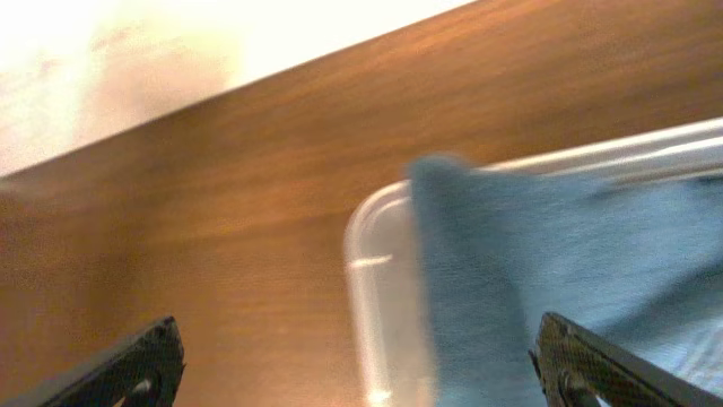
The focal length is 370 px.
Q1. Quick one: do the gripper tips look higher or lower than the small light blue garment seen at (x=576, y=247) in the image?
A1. lower

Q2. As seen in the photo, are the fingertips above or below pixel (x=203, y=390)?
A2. above

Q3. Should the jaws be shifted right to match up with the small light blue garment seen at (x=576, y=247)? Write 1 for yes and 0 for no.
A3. 1

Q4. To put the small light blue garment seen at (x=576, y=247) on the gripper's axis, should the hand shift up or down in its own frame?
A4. down

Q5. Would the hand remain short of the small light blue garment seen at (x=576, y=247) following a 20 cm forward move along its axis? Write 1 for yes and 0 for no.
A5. 0

